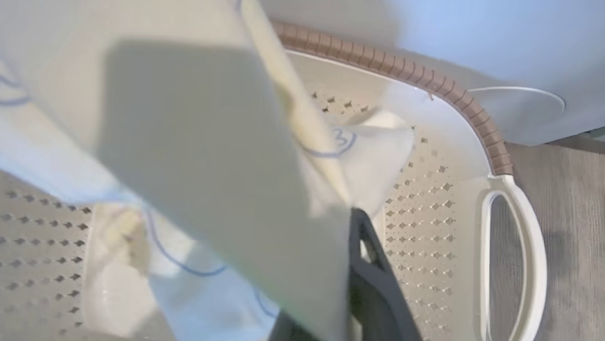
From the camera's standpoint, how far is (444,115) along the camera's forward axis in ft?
0.67

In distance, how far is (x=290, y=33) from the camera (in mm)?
199

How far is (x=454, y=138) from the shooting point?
206 mm

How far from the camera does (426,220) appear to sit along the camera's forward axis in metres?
0.23

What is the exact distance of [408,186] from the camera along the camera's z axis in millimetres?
249

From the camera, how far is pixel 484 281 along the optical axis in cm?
18.6
